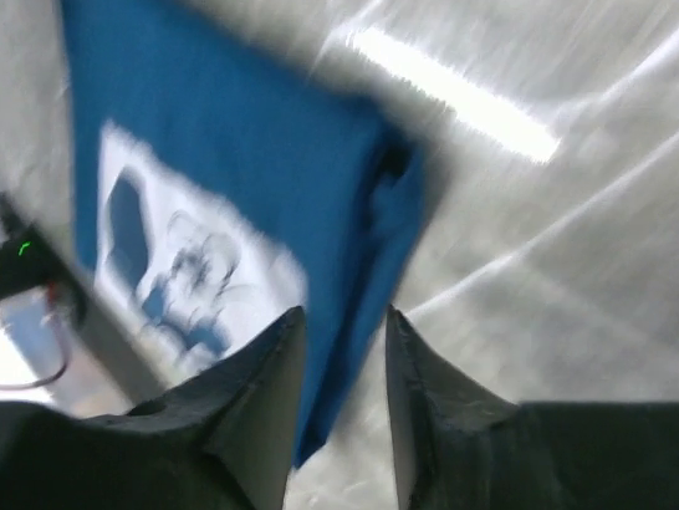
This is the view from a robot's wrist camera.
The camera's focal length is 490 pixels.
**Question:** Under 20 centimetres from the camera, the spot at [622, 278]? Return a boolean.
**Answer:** true

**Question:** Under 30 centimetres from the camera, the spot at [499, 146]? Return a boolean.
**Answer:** true

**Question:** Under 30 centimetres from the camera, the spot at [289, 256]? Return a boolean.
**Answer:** true

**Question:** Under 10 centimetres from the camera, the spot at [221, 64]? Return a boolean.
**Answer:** false

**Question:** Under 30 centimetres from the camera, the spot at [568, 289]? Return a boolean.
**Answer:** true

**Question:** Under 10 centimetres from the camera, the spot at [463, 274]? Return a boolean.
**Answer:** false

